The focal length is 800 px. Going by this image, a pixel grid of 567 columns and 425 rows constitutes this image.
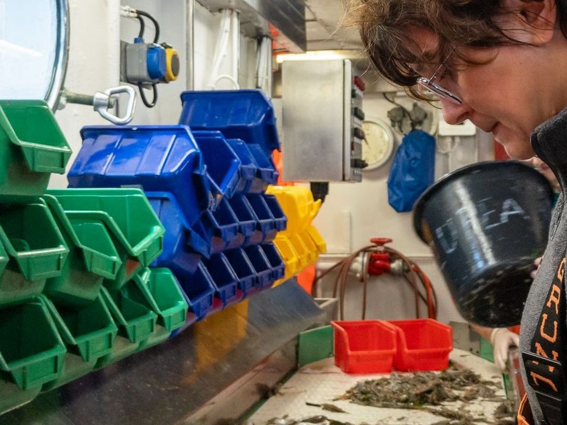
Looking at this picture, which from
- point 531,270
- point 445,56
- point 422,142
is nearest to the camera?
point 445,56

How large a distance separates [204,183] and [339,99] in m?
2.46

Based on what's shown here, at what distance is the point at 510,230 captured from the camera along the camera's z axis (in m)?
1.65

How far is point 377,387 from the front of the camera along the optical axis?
4170 mm

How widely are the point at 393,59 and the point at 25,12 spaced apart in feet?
7.94

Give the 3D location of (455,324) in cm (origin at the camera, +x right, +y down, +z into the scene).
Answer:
(165, 108, 749)

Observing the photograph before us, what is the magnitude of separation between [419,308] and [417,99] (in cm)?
799

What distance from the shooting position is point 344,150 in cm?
518

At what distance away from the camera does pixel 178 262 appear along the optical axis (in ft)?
9.30

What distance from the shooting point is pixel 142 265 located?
232 centimetres

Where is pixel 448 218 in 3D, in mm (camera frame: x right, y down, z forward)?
(369, 14, 1757)

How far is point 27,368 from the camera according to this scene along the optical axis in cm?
172

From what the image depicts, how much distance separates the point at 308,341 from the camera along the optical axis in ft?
15.8

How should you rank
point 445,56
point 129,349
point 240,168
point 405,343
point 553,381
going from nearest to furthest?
point 553,381 < point 445,56 < point 129,349 < point 240,168 < point 405,343

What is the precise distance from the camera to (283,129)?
17.3 feet

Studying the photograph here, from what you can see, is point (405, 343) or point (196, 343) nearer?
point (196, 343)

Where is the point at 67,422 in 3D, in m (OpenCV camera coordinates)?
(-0.59, 0.59, 2.32)

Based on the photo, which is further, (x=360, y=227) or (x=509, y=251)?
(x=360, y=227)

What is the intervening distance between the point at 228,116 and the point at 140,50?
20.5 inches

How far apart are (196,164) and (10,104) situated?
3.05 feet

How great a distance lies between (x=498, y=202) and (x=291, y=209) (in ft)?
10.2

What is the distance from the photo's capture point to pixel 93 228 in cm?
215

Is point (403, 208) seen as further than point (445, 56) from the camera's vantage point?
Yes
